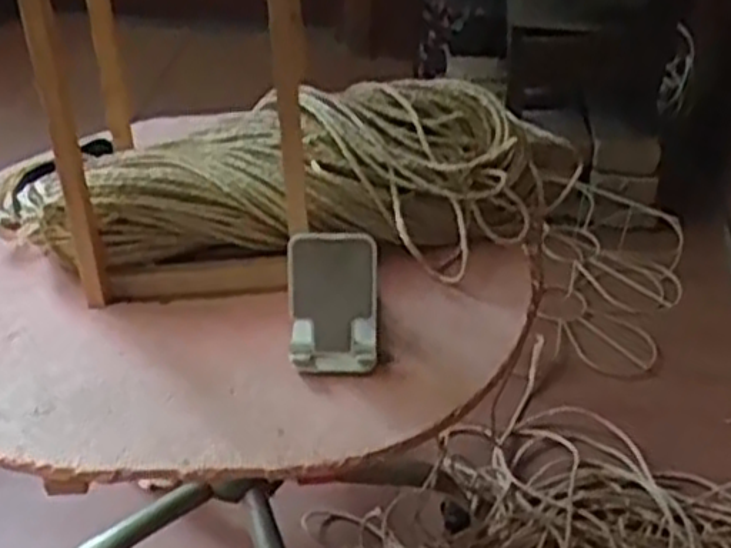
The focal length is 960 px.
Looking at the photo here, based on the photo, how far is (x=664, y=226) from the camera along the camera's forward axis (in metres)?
1.38

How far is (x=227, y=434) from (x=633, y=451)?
0.67 m

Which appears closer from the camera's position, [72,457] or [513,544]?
[72,457]

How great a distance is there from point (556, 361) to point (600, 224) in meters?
0.28

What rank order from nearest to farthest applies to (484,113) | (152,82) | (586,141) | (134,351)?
1. (134,351)
2. (484,113)
3. (586,141)
4. (152,82)

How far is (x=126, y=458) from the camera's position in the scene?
2.115 feet

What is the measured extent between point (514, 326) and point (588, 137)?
0.73m

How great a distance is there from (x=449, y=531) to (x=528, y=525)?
9.0 cm

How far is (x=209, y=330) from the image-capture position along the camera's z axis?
0.75m

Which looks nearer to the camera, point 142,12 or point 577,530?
point 577,530

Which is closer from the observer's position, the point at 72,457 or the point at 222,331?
the point at 72,457

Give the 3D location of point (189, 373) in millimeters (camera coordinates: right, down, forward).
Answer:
(-132, 74, 719)

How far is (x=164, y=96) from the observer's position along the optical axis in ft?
5.37

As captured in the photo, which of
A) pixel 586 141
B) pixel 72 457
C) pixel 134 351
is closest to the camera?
pixel 72 457

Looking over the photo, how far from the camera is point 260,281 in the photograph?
77.6 cm

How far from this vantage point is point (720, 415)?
121.7 centimetres

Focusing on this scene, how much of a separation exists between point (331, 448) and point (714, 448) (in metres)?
0.76

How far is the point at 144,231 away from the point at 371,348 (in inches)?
8.59

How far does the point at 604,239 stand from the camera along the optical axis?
1472 millimetres

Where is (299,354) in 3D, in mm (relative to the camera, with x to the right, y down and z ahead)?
(-50, 60, 716)

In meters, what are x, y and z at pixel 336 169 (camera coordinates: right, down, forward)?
(-0.025, -0.088, 0.804)

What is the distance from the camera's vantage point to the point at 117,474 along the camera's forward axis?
2.108ft

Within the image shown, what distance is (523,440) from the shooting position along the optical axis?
3.911ft
